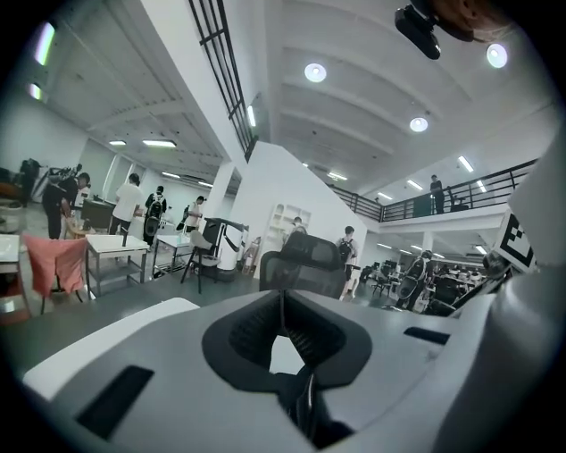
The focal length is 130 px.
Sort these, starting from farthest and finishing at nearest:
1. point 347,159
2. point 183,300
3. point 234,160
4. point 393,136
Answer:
point 347,159
point 393,136
point 234,160
point 183,300

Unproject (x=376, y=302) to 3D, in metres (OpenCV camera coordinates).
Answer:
(2.641, 2.177, 3.135)

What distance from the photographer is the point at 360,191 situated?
8.441 meters

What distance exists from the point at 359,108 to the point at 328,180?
16.781 ft

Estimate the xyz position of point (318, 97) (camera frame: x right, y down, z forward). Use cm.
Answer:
(135.2, -486.4, 383.3)

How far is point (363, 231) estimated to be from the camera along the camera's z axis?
3.852m

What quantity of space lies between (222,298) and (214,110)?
9.386 feet

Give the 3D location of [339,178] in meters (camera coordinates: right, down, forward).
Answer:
(3.743, -3.167, 8.237)

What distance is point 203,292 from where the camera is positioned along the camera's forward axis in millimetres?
1698

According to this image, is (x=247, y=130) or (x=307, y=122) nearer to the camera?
(x=247, y=130)

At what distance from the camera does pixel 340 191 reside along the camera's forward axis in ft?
19.218

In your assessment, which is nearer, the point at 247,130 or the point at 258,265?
the point at 258,265

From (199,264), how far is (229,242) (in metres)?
0.715

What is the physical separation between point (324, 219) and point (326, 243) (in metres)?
3.103

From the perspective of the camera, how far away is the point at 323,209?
3.773 m

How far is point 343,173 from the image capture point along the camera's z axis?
7.652 meters

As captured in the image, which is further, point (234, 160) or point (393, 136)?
point (393, 136)

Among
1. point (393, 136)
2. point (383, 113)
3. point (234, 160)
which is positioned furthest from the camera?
point (393, 136)

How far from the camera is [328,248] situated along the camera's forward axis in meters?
0.781

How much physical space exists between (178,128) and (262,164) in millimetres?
2412

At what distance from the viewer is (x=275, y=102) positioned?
4.050 meters

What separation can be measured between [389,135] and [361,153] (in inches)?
66.61

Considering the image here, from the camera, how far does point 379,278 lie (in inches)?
167.57
